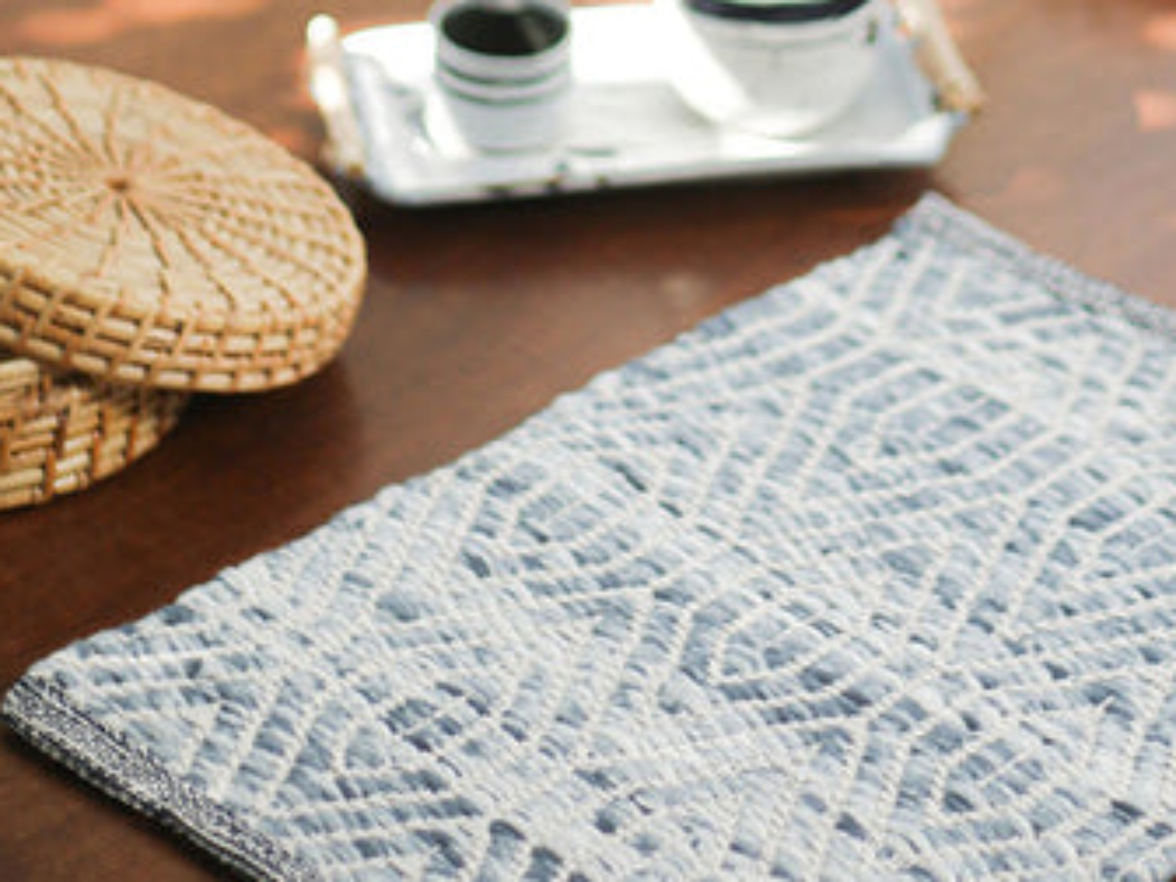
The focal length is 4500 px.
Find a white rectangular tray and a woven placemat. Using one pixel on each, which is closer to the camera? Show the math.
White rectangular tray: at (621, 110), depth ~ 166.5 cm
Woven placemat: at (820, 677), depth ~ 140.4 cm
Compare the depths: 140.4 < 166.5
Answer: woven placemat
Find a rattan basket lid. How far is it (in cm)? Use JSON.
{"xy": [103, 225], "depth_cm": 148.2}
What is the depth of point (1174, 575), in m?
1.448
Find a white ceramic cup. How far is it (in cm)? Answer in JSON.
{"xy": [771, 5], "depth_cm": 161.8}
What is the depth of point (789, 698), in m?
1.394
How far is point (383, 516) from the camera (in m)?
1.464
